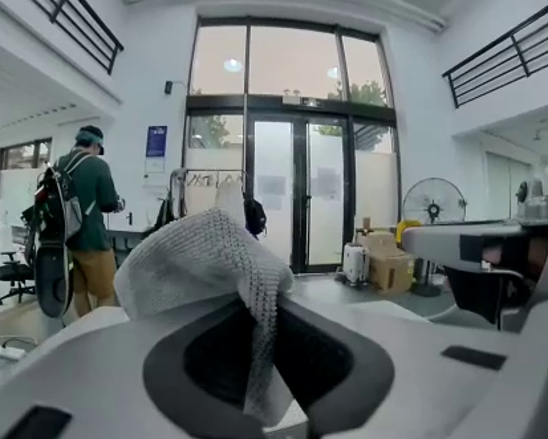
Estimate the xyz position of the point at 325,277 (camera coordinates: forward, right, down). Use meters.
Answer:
(3.036, 0.793, 0.901)

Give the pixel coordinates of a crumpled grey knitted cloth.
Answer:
[205, 261]

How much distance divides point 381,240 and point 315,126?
2.027 metres

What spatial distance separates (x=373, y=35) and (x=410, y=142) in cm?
249.6

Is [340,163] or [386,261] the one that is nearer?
[386,261]

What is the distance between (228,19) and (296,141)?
2.752 meters

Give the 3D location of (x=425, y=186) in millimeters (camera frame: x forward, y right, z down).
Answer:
(2742, 2373, -467)

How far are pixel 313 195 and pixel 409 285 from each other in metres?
1.885

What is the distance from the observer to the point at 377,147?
3.194 meters

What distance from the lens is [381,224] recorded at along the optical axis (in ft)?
10.746

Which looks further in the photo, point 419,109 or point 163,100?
point 419,109

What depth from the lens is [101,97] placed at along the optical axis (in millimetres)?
1861

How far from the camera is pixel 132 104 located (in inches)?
89.86

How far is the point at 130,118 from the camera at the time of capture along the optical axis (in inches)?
90.57

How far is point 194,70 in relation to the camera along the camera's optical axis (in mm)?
2648

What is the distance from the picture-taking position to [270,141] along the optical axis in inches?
115.53

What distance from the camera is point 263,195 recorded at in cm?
299.1

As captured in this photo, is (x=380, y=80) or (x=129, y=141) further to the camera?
(x=380, y=80)
